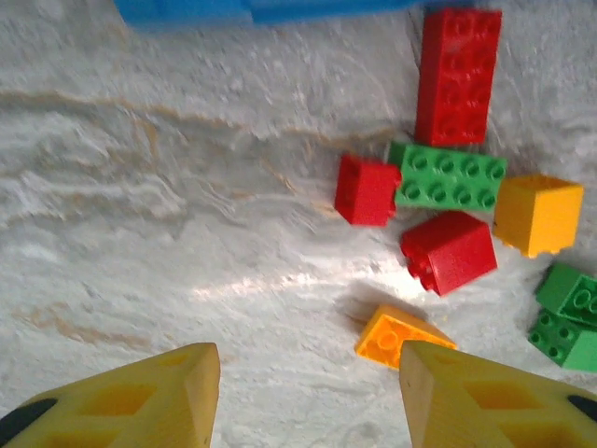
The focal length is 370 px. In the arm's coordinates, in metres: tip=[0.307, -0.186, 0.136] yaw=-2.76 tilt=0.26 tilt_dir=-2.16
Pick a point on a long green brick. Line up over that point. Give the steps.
Long green brick: at (442, 179)
Going straight down, the gripper lands at: (261, 224)
Gap right in the picture ≈ 0.098 m
Gap up in the picture ≈ 0.026 m
Picture right, in the arm's axes = (cos(yaw), sin(yaw)) = (cos(-2.76), sin(-2.76)) = (-0.928, -0.372)
Picture up, in the arm's axes = (-sin(yaw), cos(yaw)) = (0.372, -0.928)
Move = gap right × picture right + gap up × picture up = 0.098 × (-0.928, -0.372) + 0.026 × (0.372, -0.928) = (-0.081, -0.061) m
Goal = tip + move = (0.307, -0.186) + (-0.081, -0.061) = (0.226, -0.247) m
Length of the move = √((-0.081)² + (-0.061)²) = 0.101 m
Lined up before moving (within 0.02 m)? 0.101 ≥ 0.02, so no
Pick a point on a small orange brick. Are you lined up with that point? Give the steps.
Small orange brick: at (390, 327)
Going straight down, the gripper lands at: (261, 224)
Gap right in the picture ≈ 0.075 m
Gap up in the picture ≈ -0.066 m
Picture right, in the arm's axes = (cos(yaw), sin(yaw)) = (cos(-2.76), sin(-2.76)) = (-0.928, -0.372)
Picture up, in the arm's axes = (-sin(yaw), cos(yaw)) = (0.372, -0.928)
Move = gap right × picture right + gap up × picture up = 0.075 × (-0.928, -0.372) + (-0.066) × (0.372, -0.928) = (-0.094, 0.033) m
Goal = tip + move = (0.307, -0.186) + (-0.094, 0.033) = (0.213, -0.153) m
Length of the move = √((-0.094)² + 0.033²) = 0.100 m
Lined up (within 0.02 m)? 0.100 ≥ 0.02, so no
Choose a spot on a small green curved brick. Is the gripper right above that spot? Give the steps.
Small green curved brick: at (566, 293)
Going straight down, the gripper lands at: (261, 224)
Gap right in the picture ≈ 0.200 m
Gap up in the picture ≈ -0.057 m
Picture right, in the arm's axes = (cos(yaw), sin(yaw)) = (cos(-2.76), sin(-2.76)) = (-0.928, -0.372)
Picture up, in the arm's axes = (-sin(yaw), cos(yaw)) = (0.372, -0.928)
Move = gap right × picture right + gap up × picture up = 0.200 × (-0.928, -0.372) + (-0.057) × (0.372, -0.928) = (-0.207, -0.022) m
Goal = tip + move = (0.307, -0.186) + (-0.207, -0.022) = (0.100, -0.208) m
Length of the move = √((-0.207)² + (-0.022)²) = 0.208 m
Lined up (within 0.02 m)? 0.208 ≥ 0.02, so no
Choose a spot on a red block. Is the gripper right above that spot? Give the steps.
Red block: at (449, 249)
Going straight down, the gripper lands at: (261, 224)
Gap right in the picture ≈ 0.100 m
Gap up in the picture ≈ -0.012 m
Picture right, in the arm's axes = (cos(yaw), sin(yaw)) = (cos(-2.76), sin(-2.76)) = (-0.928, -0.372)
Picture up, in the arm's axes = (-sin(yaw), cos(yaw)) = (0.372, -0.928)
Move = gap right × picture right + gap up × picture up = 0.100 × (-0.928, -0.372) + (-0.012) × (0.372, -0.928) = (-0.097, -0.026) m
Goal = tip + move = (0.307, -0.186) + (-0.097, -0.026) = (0.210, -0.212) m
Length of the move = √((-0.097)² + (-0.026)²) = 0.100 m
Lined up (within 0.02 m)? 0.100 ≥ 0.02, so no
